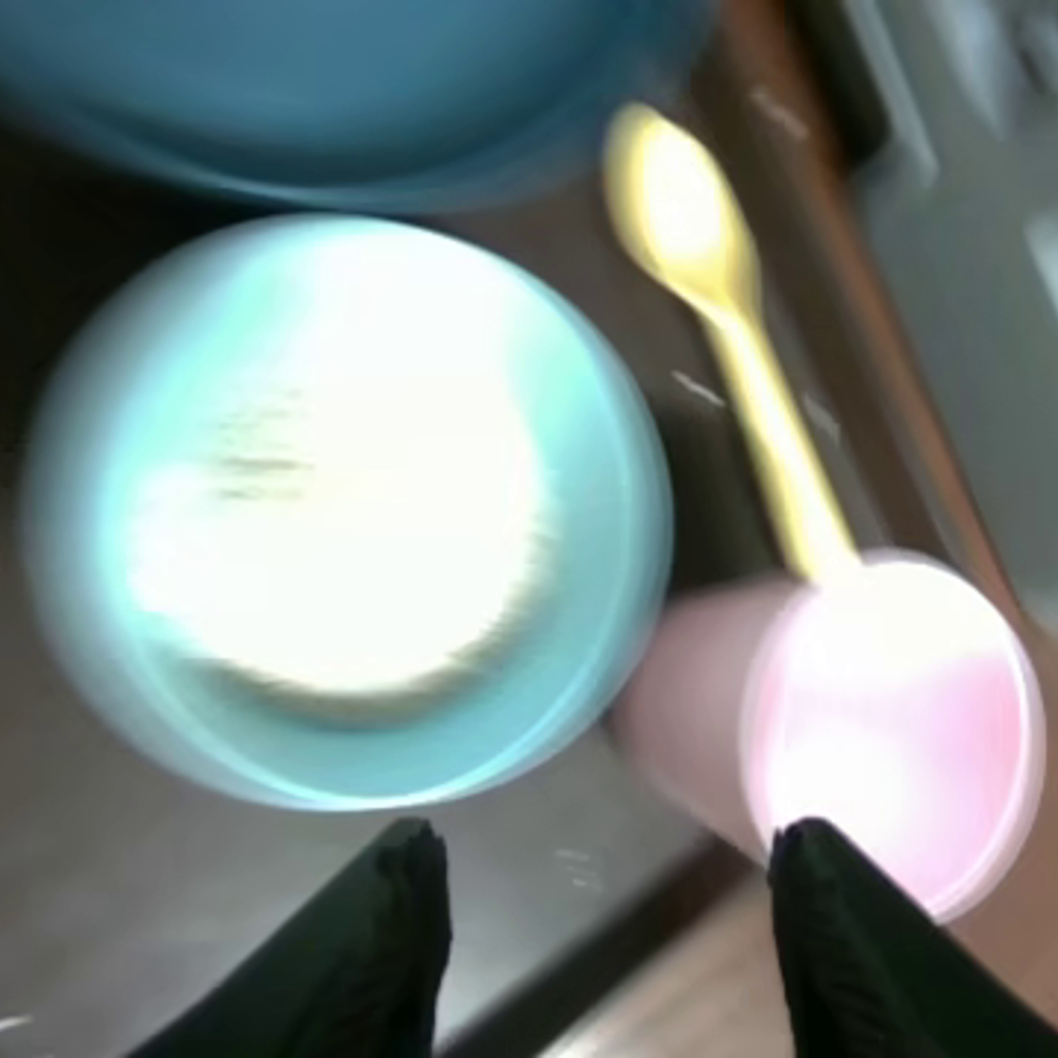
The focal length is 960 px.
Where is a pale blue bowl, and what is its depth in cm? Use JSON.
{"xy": [207, 307], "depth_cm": 19.0}
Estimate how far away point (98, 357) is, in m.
0.212
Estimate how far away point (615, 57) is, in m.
0.235
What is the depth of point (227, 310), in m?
0.192
